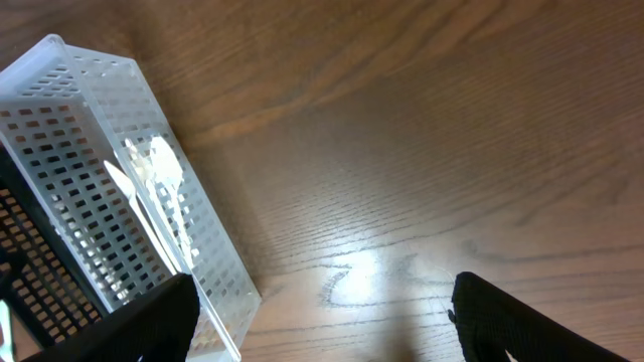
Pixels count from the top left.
the white basket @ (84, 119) depth (metres): 0.380
left/right shift for the white basket (metres): left 0.278
